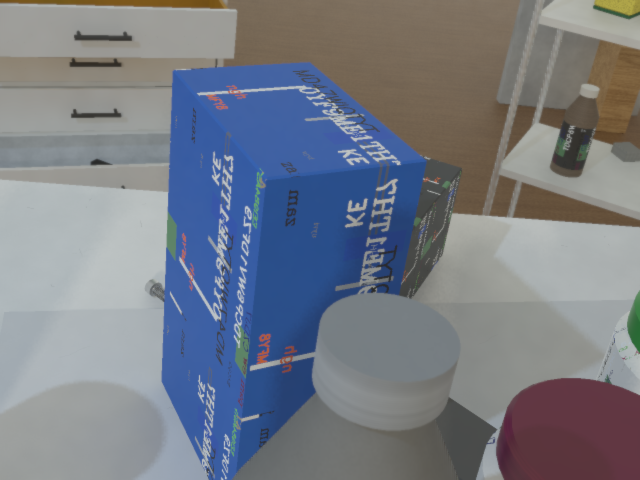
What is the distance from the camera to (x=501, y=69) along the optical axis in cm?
365.9

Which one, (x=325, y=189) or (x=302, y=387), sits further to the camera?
(x=302, y=387)

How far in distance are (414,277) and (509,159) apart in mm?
1071

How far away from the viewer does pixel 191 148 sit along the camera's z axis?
0.357m

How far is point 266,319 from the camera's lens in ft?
1.068

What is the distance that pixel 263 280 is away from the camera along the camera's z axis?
315 millimetres

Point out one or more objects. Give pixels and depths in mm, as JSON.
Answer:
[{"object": "box", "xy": [270, 242], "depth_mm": 307}]

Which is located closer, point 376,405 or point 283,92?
point 376,405

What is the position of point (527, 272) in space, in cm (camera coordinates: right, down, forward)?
(14.1, 2.2, 59.3)

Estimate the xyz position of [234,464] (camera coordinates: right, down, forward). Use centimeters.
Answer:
(-3.6, 9.4, 36.4)

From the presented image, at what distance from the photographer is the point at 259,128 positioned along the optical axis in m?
0.325

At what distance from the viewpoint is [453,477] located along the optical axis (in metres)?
0.201

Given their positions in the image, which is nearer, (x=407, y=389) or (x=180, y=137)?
(x=407, y=389)

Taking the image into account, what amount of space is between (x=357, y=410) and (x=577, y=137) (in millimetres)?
1388

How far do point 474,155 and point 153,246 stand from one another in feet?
7.946

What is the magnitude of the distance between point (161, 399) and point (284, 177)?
19.2cm

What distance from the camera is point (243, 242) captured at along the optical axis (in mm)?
319

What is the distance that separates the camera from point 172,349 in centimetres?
42.5
